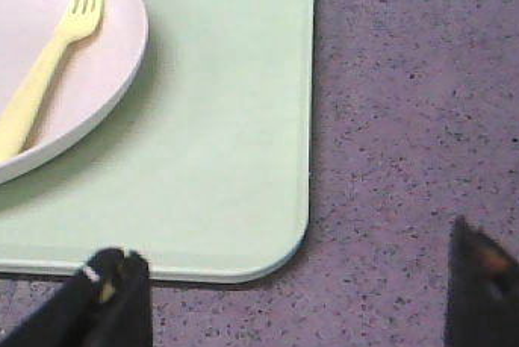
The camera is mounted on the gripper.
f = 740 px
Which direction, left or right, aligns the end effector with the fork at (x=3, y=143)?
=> Left.
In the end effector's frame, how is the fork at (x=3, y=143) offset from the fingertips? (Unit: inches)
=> Left by 5.4 in, down by 3.1 in, forward by 9.1 in.
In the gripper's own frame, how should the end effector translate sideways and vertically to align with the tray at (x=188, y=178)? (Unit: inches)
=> Left by 1.9 in, down by 3.8 in.
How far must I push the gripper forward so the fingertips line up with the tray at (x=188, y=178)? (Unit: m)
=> 0.226 m.
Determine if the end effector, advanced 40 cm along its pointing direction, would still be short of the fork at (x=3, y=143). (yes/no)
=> No.
